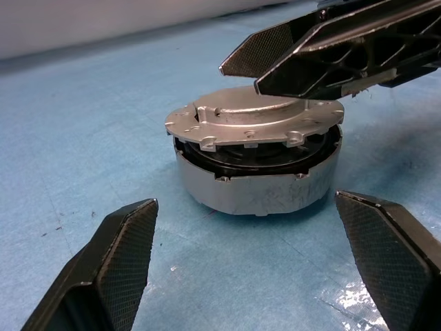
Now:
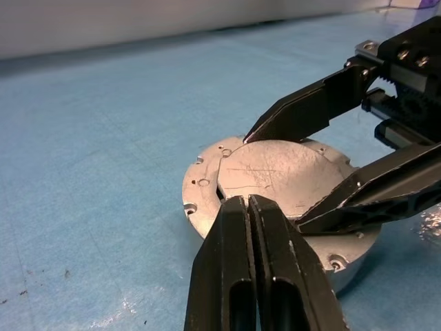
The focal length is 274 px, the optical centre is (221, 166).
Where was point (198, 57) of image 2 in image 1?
[201, 41]
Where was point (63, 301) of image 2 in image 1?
[92, 233]
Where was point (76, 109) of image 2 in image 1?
[91, 92]
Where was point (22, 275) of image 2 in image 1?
[56, 216]
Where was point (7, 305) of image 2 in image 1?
[47, 236]
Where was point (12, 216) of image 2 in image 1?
[43, 175]
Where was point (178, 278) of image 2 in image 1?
[187, 212]
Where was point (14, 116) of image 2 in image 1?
[36, 100]
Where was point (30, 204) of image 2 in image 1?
[58, 166]
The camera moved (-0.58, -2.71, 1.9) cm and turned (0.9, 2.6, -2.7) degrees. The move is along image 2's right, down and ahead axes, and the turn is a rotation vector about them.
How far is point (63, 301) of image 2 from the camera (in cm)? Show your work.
Same point in image 1: (92, 233)
Lens distortion: small
Corrected for the turn = (92, 233) rotated by (-0.9, -2.6, 2.7) degrees = (73, 233)
Parallax in y = 233 - 301 = -68 px
Pixels from centre = 233 - 166 = 67 px
Depth = (focal length × move down - pixels from centre × move ahead) / parallax = (274 × (-2.71) - 67 × 1.9) / (-68) = (-742.54 - 127.3) / (-68) = -869.84 / (-68) = 12.8 cm
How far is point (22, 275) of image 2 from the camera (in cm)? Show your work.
Same point in image 1: (56, 216)
Lens distortion: too large to triangulate
Depth by eye ≈ 13.3 cm
